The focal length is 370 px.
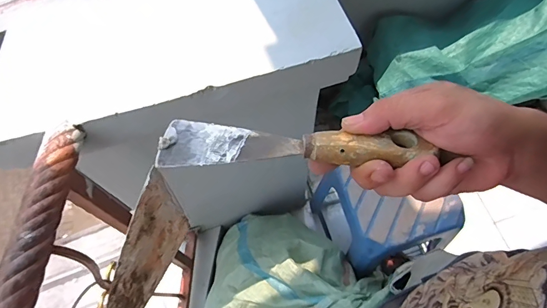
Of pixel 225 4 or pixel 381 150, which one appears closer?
pixel 381 150

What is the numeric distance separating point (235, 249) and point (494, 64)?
1.033 meters

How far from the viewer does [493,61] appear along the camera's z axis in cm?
119.4

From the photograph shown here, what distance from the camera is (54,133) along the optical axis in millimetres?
515

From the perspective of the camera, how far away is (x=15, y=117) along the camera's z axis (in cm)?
53.8

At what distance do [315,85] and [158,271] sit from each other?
490 millimetres

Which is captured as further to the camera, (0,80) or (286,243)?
(286,243)

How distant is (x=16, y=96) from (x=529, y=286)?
65.8 centimetres

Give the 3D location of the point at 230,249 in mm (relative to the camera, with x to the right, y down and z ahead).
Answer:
(-131, 295, 1167)

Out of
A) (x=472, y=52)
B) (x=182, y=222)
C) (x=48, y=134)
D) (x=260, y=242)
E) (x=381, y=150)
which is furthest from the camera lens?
(x=472, y=52)

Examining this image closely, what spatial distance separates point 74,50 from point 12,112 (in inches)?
5.32

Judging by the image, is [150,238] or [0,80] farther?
[0,80]

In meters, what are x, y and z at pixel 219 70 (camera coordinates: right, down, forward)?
(-0.080, -0.127, 0.568)

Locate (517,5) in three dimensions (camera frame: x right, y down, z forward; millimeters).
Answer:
(944, -573, 1369)

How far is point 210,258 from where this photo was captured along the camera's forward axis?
48.20 inches

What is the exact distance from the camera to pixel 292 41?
57.6 cm

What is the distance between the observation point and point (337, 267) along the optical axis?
99.2 cm

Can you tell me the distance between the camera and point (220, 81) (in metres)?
0.553

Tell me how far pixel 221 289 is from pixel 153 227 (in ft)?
2.790

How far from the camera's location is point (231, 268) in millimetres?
1044

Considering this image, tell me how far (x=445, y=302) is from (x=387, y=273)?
36.69 inches

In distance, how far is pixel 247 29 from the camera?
1.947 feet

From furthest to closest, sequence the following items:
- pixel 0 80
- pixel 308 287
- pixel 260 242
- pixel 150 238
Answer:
pixel 260 242
pixel 308 287
pixel 0 80
pixel 150 238
